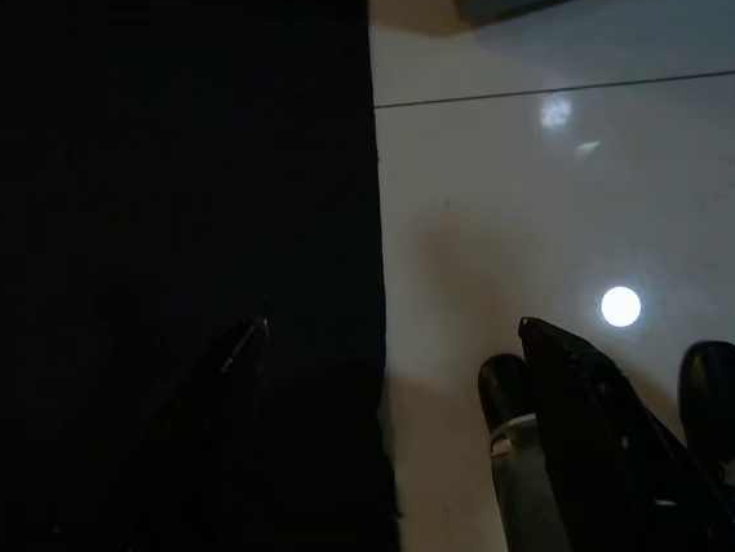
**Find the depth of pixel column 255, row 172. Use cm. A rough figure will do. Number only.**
62

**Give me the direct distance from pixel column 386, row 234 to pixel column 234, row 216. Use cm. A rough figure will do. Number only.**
18

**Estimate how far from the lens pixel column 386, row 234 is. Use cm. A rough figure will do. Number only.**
62

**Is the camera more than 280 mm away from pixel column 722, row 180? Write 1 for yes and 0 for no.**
1

